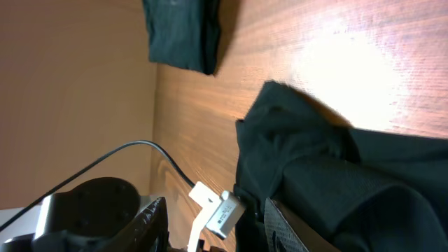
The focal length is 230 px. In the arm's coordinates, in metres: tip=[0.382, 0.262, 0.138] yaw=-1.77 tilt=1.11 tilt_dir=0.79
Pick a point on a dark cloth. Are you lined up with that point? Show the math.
Dark cloth: at (183, 25)
Going straight down, the gripper lands at: (390, 181)
Gap right in the image ≈ -0.267 m
Gap up in the image ≈ 0.227 m
Image right, in the arm's axes = (cos(yaw), sin(yaw)) = (cos(-1.77), sin(-1.77)) = (-0.198, -0.980)
Image up, in the arm's axes = (-sin(yaw), cos(yaw)) = (0.980, -0.198)
Move = gap right × image right + gap up × image up = -0.267 × (-0.198, -0.980) + 0.227 × (0.980, -0.198) = (0.275, 0.217) m
New position = tip + move = (0.382, 0.262) + (0.275, 0.217) = (0.657, 0.479) m
Length of the move = √(0.275² + 0.217²) = 0.350 m
Lined up (within 0.02 m)? 0.350 ≥ 0.02, so no
